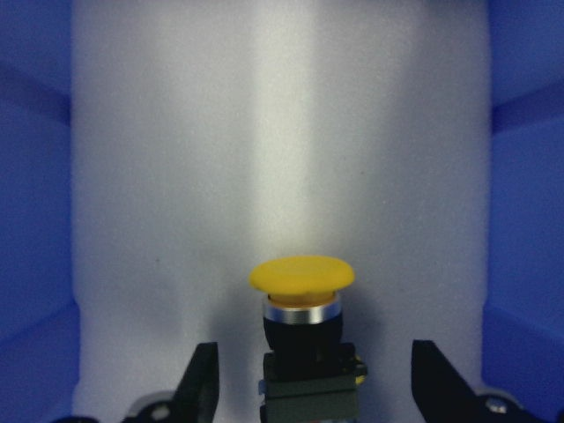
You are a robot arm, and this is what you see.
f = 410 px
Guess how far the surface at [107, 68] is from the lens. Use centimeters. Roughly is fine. About 17 cm.
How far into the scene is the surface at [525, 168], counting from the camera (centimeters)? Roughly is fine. About 15 cm.
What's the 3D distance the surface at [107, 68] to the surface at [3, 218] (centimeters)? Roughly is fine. About 8 cm.
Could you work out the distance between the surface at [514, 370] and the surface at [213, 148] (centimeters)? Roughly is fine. About 15 cm.
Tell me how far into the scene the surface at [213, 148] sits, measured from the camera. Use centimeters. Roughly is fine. About 17 cm.
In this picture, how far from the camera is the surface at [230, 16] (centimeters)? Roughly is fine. About 17 cm.
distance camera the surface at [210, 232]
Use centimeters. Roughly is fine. About 17 cm.
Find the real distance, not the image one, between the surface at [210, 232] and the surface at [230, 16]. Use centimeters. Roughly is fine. About 9 cm.
